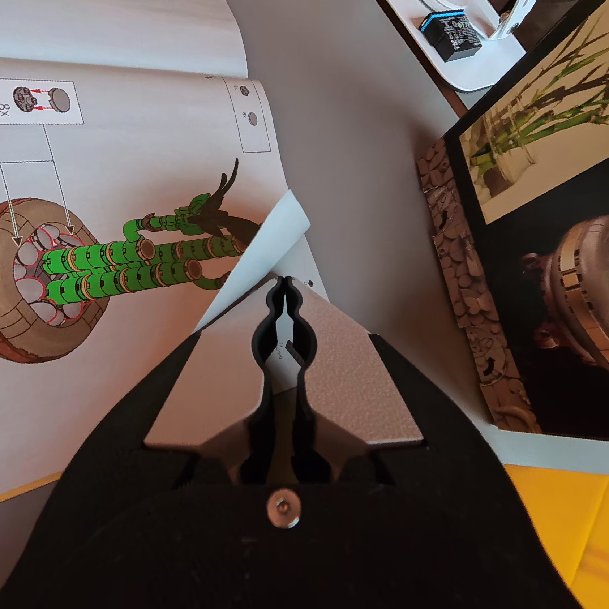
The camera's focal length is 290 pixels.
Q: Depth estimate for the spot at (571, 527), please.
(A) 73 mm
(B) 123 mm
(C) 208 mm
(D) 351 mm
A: B
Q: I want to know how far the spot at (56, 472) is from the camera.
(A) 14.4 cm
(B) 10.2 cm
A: B
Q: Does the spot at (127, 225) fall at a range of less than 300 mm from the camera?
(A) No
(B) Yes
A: B
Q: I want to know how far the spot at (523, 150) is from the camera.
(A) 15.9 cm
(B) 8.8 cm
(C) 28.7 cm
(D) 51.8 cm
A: A
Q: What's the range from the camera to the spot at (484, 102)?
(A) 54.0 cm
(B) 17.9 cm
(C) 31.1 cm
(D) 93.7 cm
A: B
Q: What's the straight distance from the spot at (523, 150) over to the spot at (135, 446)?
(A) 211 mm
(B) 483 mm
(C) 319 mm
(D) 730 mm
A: A
